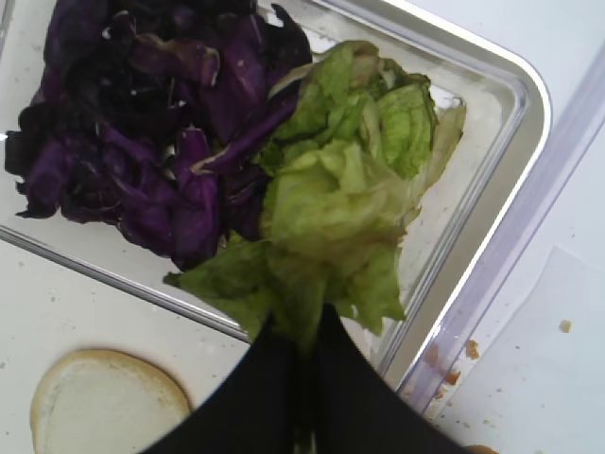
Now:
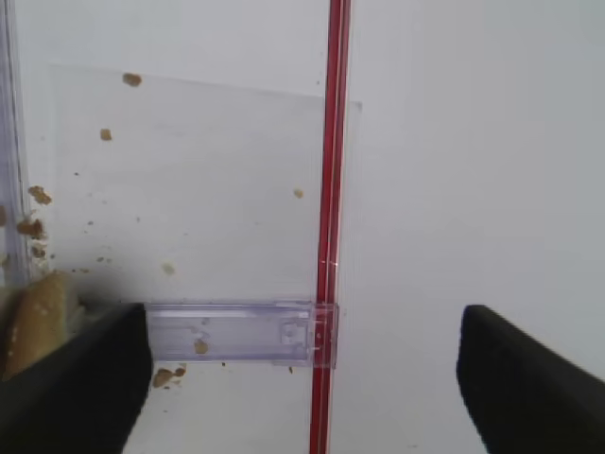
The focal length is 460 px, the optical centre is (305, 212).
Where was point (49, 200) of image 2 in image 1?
[476, 356]
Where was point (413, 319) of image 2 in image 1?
out of view
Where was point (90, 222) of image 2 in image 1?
[499, 389]
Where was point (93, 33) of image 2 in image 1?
out of view
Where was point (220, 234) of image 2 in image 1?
out of view
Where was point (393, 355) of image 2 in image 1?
out of view
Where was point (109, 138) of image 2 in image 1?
[566, 330]
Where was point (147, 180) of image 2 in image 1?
[575, 378]
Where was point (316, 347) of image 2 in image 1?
out of view
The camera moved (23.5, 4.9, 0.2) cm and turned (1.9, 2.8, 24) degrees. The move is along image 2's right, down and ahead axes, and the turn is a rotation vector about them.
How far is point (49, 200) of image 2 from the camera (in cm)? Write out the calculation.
Match in image 1: (476, 356)
Lens distortion: small
With the camera's turn undone = (476, 356) rotated by (-1.9, -2.8, -24) degrees = (499, 293)
Parallax in x = 499 - 49 = 450 px
Pixels from centre = 499 - 305 = 194 px
Depth = (focal length · move right - pixels from centre · move ahead) / parallax = (460 · 23.5 - 194 · 0.2) / 450 = (10810 - 38.8) / 450 = 10771.2 / 450 = 23.9 cm
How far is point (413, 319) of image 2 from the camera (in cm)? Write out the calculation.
Match in image 1: out of view, so can't triangulate
Depth ≈ 27.0 cm
